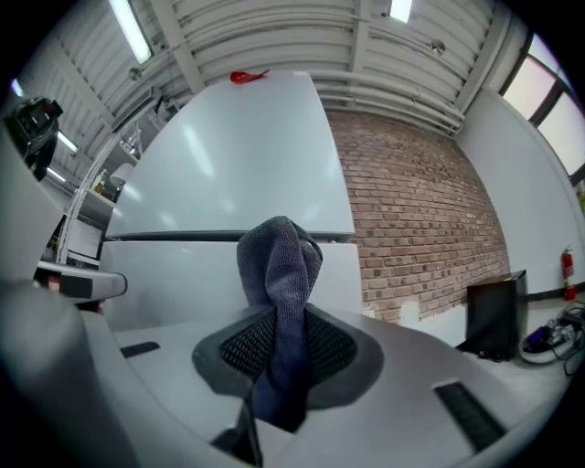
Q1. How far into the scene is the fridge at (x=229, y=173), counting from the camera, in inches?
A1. 7.2 inches.

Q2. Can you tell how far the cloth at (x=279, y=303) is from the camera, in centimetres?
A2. 9.4 centimetres.

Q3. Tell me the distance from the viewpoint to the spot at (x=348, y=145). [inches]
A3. 40.4 inches.

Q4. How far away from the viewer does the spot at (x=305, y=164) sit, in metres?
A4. 0.187 metres.

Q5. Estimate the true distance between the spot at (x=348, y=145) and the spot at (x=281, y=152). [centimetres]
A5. 118.1 centimetres.

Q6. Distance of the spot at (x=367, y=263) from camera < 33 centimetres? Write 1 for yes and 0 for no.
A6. 0

